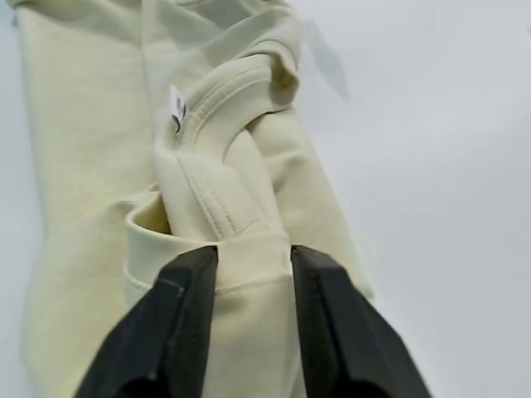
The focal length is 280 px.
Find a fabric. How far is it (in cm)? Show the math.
Position in the image: (138, 192)
Edges: (46, 223), (340, 209)
Size in the image = sqrt((340 - 46)^2 + (223 - 209)^2) = 294 px
Physical size: about 14.0 cm
Distance from the camera = focal length * physical size / size in the image = 280 * 14.0 / 294 = 13.3 cm
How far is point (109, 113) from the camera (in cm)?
15.9
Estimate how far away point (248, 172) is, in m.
0.138
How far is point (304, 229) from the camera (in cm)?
13.6
